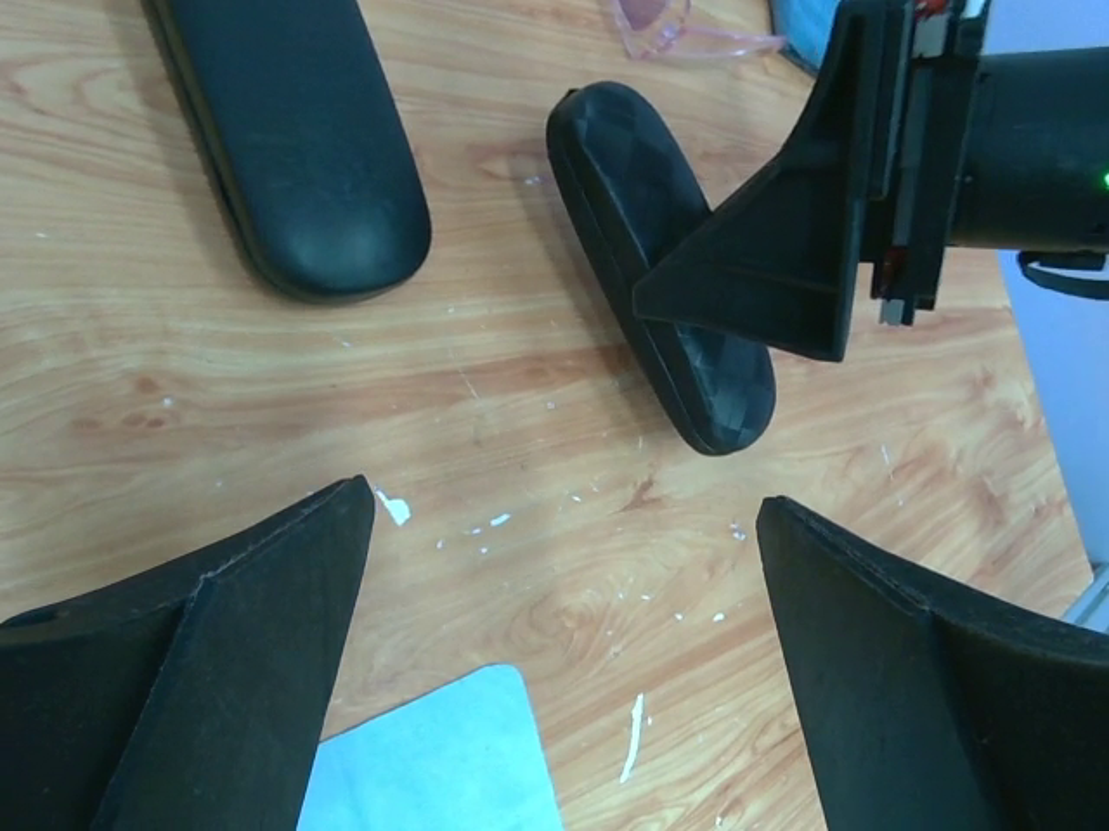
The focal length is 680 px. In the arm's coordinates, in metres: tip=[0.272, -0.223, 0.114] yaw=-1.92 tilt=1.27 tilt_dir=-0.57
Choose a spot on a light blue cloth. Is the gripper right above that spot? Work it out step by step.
Light blue cloth: pixel (447, 762)
Spot straight below the gripper: (387, 551)
Error right in the image ~ 0.029 m
Error up in the image ~ -0.068 m
Image right, in the arm's axes = (cos(yaw), sin(yaw)) = (cos(-1.92), sin(-1.92)) = (-0.342, -0.940)
Image up, in the arm's axes = (-sin(yaw), cos(yaw)) = (0.940, -0.342)
Move = error right * image right + error up * image up = 0.029 * (-0.342, -0.940) + (-0.068) * (0.940, -0.342) = (-0.074, -0.004) m
Goal = tip + move = (0.272, -0.223) + (-0.074, -0.004) = (0.198, -0.227) m
Length of the move = sqrt((-0.074)**2 + (-0.004)**2) = 0.074 m
Lined up (within 0.02 m)? 0.074 >= 0.02, so no
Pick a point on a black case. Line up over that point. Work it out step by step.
Black case: pixel (283, 87)
Spot straight below the gripper: (387, 551)
Error right in the image ~ -0.065 m
Error up in the image ~ 0.132 m
Image right, in the arm's axes = (cos(yaw), sin(yaw)) = (cos(-1.92), sin(-1.92)) = (-0.342, -0.940)
Image up, in the arm's axes = (-sin(yaw), cos(yaw)) = (0.940, -0.342)
Move = error right * image right + error up * image up = -0.065 * (-0.342, -0.940) + 0.132 * (0.940, -0.342) = (0.146, 0.016) m
Goal = tip + move = (0.272, -0.223) + (0.146, 0.016) = (0.418, -0.207) m
Length of the move = sqrt(0.146**2 + 0.016**2) = 0.147 m
Lined up before moving (within 0.02 m)? 0.147 >= 0.02, so no
